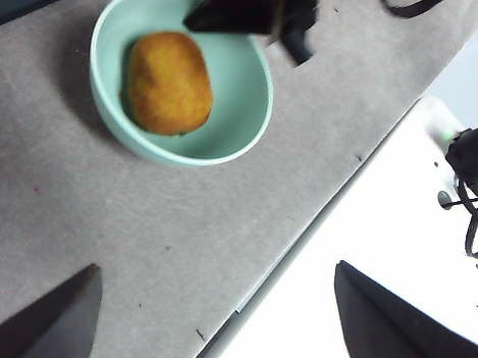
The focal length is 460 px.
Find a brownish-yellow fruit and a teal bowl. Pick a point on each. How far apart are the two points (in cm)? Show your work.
Brownish-yellow fruit: at (169, 89), depth ≈ 29.9 cm
Teal bowl: at (152, 7), depth ≈ 30.8 cm
Difference in the image plane ≈ 5.7 cm
Depth difference = 30.8 − 29.9 = 0.9 cm
Total distance = √(difference in the image plane² + depth difference²) = √(5.7² + 0.9²) = 5.8 cm
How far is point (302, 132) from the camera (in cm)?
40.5
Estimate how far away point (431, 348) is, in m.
0.08
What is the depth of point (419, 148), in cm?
46.7
